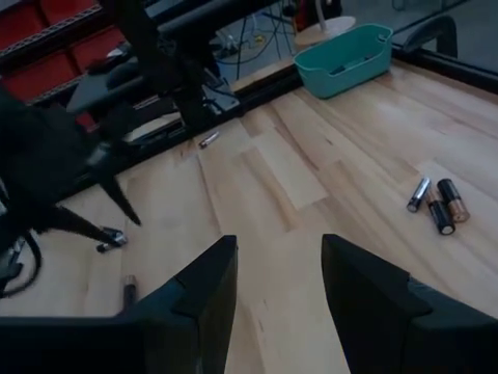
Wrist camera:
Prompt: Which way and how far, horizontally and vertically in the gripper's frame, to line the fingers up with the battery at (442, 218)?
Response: 168 mm right and 75 mm down

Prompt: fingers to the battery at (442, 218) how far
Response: 255 mm

